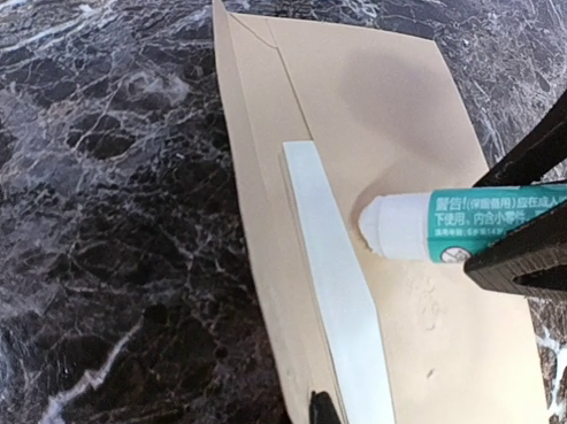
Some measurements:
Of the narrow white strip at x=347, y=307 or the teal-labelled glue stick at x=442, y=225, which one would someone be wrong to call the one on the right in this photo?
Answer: the narrow white strip
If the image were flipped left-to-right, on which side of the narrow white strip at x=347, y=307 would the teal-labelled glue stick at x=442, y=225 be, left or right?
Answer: left
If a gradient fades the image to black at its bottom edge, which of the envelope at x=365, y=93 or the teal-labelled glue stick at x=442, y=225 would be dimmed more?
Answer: the teal-labelled glue stick
